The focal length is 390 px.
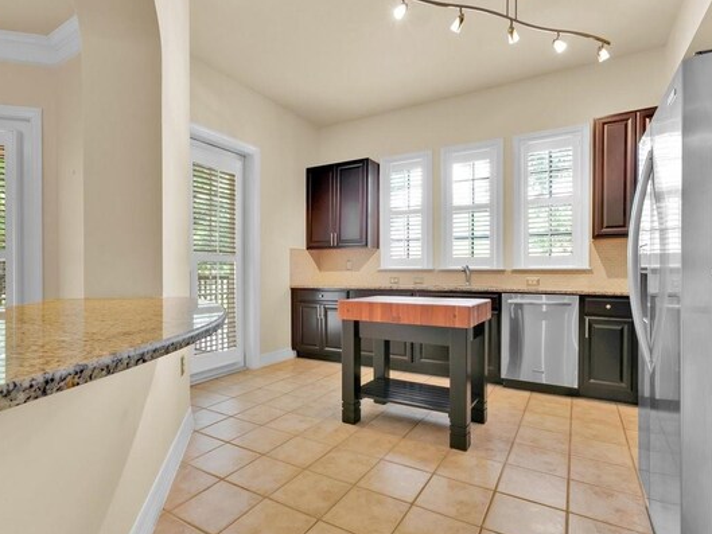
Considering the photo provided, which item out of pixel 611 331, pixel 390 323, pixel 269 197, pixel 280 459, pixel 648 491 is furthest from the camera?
pixel 269 197

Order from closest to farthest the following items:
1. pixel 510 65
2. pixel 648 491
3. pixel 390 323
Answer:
pixel 648 491 < pixel 390 323 < pixel 510 65

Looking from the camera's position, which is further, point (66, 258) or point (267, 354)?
point (267, 354)

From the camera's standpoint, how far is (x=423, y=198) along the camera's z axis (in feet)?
15.3

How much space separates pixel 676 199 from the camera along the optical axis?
1310 mm

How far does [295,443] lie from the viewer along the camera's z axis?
2459mm

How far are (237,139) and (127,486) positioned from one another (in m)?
3.49

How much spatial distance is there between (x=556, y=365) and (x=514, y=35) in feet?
8.64

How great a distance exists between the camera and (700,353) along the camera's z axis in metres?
1.18

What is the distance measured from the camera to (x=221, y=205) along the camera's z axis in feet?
13.6

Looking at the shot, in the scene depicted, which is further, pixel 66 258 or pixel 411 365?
pixel 411 365

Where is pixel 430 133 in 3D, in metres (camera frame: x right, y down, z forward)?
(0.86, -1.56, 4.67)

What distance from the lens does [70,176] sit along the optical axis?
120 inches

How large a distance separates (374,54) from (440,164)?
1442mm

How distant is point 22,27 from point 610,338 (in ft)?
16.9

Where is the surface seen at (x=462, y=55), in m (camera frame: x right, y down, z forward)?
(0.98, -1.95, 3.70)

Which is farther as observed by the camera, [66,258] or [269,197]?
[269,197]

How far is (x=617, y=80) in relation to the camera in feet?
12.4

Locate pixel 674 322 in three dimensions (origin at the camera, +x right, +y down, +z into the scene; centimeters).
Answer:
(107, 19, 135)

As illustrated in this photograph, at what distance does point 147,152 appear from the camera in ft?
6.03

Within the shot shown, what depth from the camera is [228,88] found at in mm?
4023

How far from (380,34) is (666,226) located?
2.81 metres

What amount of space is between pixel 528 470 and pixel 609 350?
165cm
